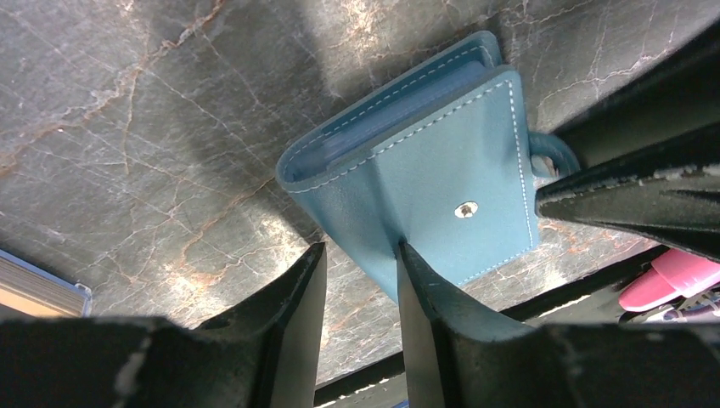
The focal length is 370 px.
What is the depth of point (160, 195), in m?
0.115
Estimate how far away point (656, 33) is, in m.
0.131
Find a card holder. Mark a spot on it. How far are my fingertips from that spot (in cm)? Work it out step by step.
Where the fingertips would meet: pixel (360, 251), depth ≈ 14.9 cm
Card holder: pixel (408, 172), depth ≈ 11.5 cm
Forward = object depth - fingertip depth = 11.5 - 14.9 = -3.4 cm
Right of the fingertips ≈ 1.5 cm
Down from the fingertips ≈ -2.9 cm
Distance = √(forward² + right² + down²) = √((-3.4)² + 1.5² + (-2.9)²) = 4.7 cm
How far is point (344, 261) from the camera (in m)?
0.165
